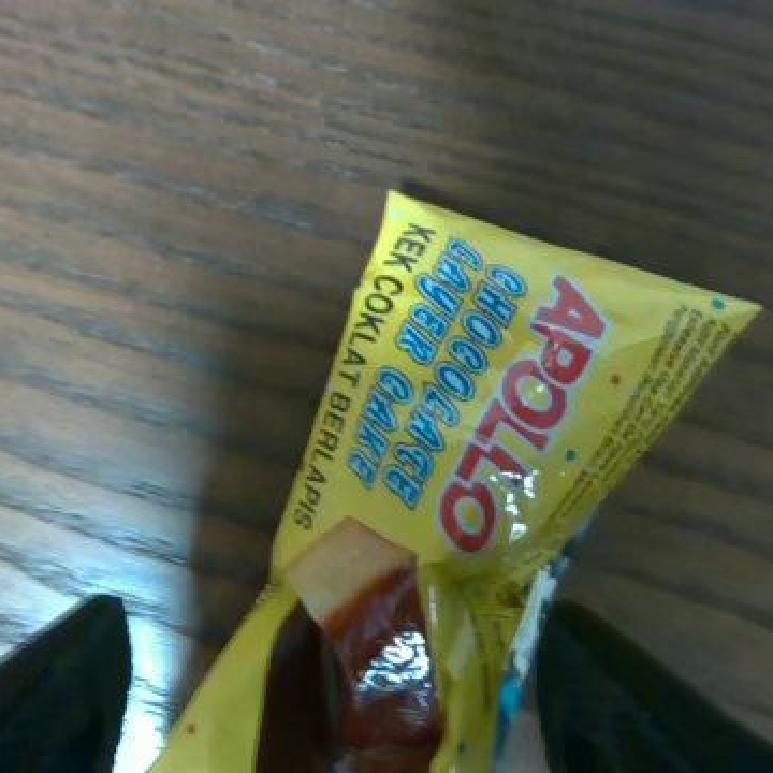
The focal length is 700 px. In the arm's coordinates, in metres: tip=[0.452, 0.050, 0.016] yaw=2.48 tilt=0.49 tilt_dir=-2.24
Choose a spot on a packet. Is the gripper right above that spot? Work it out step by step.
Packet: at (527, 355)
Going straight down, the gripper lands at: (322, 634)
Gap right in the image ≈ 0.027 m
Gap up in the image ≈ 0.039 m
Image right, in the arm's axes = (cos(yaw), sin(yaw)) = (cos(2.48), sin(2.48)) = (-0.789, 0.614)
Image up, in the arm's axes = (-sin(yaw), cos(yaw)) = (-0.614, -0.789)
Move = gap right × image right + gap up × image up = 0.027 × (-0.789, 0.614) + 0.039 × (-0.614, -0.789) = (-0.045, -0.014) m
New position = tip + move = (0.452, 0.050) + (-0.045, -0.014) = (0.407, 0.036) m
Length of the move = √((-0.045)² + (-0.014)²) = 0.047 m
Lined up (within 0.02 m)? 0.047 ≥ 0.02, so no
